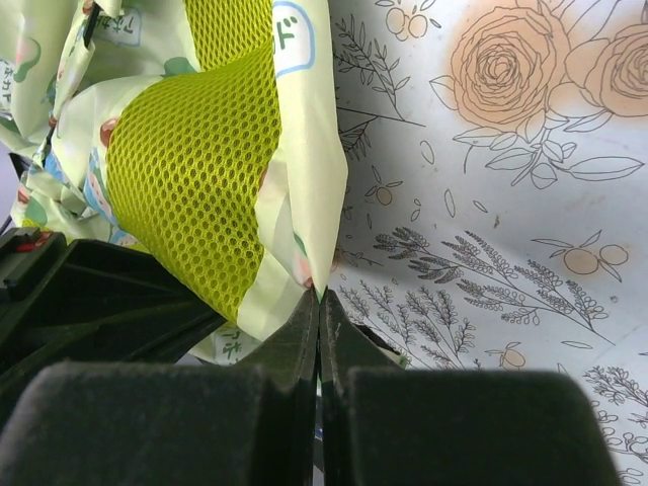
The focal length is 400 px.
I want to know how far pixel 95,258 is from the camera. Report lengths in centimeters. about 17.4 centimeters
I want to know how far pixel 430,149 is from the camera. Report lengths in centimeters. about 17.3 centimeters
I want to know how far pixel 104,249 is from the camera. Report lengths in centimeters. about 17.7 centimeters
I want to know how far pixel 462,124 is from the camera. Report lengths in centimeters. about 15.9 centimeters
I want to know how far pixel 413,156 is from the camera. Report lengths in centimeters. about 18.0 centimeters
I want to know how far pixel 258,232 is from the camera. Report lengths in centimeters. about 16.0 centimeters
